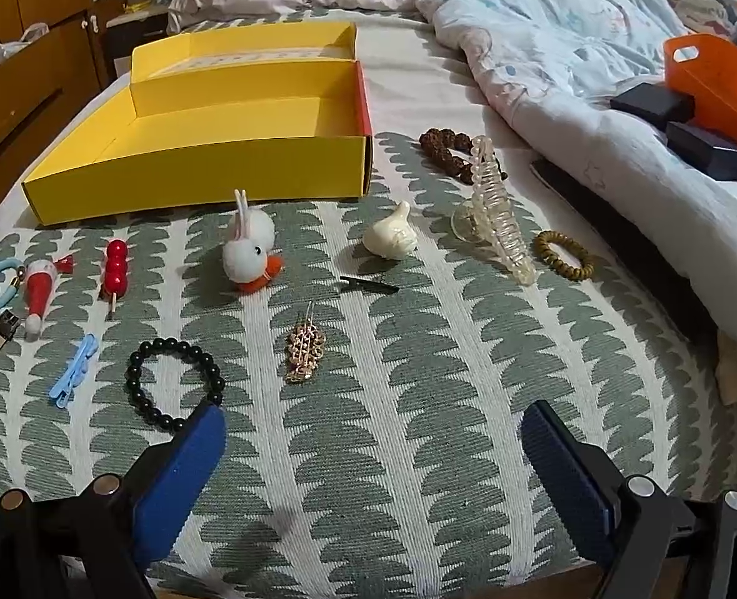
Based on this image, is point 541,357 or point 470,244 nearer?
point 541,357

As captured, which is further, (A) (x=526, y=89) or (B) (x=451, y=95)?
(B) (x=451, y=95)

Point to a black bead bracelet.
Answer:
(174, 382)

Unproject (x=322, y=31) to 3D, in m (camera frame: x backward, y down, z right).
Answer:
(-0.595, -0.499, -0.087)

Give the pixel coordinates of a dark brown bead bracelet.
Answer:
[443,147]

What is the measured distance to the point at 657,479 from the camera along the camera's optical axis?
19.2 centimetres

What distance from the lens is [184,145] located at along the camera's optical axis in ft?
1.20

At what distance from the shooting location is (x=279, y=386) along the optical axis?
0.719 ft

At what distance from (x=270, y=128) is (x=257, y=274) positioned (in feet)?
0.76

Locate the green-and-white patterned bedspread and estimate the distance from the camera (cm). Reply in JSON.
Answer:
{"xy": [443, 373], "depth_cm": 22.4}

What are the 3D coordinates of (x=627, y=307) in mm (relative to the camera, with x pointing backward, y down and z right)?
(-271, 7, 215)

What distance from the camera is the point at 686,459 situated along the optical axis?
0.649 ft

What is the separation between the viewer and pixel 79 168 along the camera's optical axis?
0.811 feet

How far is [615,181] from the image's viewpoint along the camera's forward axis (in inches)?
11.39

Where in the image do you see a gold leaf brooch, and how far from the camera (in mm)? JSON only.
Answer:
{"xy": [305, 351], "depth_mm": 231}

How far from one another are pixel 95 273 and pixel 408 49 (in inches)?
26.40

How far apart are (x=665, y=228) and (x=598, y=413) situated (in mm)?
169

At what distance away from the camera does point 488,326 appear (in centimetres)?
24.5

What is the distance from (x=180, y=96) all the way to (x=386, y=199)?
35.6 centimetres

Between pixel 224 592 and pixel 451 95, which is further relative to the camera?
pixel 451 95

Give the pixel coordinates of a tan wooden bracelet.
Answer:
[565,254]

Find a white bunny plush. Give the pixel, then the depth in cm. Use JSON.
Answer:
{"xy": [250, 248], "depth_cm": 22.6}

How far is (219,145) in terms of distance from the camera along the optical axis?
25.6 centimetres
